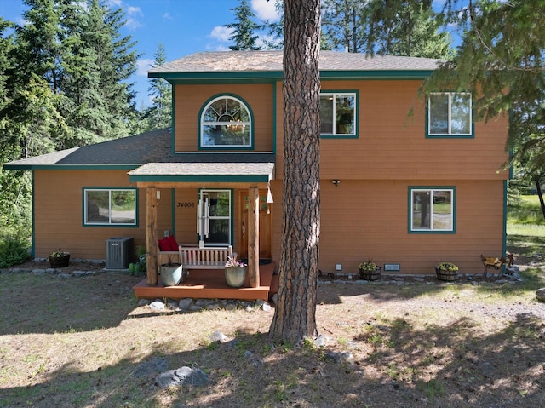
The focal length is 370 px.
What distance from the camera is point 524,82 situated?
6223 mm

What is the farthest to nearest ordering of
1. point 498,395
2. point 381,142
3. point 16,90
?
point 16,90 → point 381,142 → point 498,395

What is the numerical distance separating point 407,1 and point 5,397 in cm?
794

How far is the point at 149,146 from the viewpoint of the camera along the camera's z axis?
12344 mm

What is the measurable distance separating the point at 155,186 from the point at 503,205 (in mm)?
9072

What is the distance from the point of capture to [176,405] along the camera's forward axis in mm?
4090

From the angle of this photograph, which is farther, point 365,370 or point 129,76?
point 129,76

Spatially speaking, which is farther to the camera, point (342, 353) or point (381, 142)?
point (381, 142)

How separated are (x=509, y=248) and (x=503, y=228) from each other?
635 cm

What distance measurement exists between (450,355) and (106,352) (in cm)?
505

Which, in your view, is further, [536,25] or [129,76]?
[129,76]

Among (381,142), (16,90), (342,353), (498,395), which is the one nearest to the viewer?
(498,395)

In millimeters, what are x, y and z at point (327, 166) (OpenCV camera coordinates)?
(1472, -1004, 9898)

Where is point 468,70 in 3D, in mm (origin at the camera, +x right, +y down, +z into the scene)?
(2942, -2004, 5535)

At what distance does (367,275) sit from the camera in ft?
32.0

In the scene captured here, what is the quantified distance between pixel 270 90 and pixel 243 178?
3600 millimetres

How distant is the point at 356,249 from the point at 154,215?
552 centimetres

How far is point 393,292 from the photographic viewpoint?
8.67 meters

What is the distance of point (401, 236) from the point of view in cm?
1020

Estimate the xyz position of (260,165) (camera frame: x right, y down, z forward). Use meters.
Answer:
(-0.29, -0.91, 8.73)

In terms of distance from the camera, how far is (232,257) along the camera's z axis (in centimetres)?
801

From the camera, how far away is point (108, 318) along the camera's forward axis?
688 centimetres

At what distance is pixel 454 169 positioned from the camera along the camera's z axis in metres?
9.80
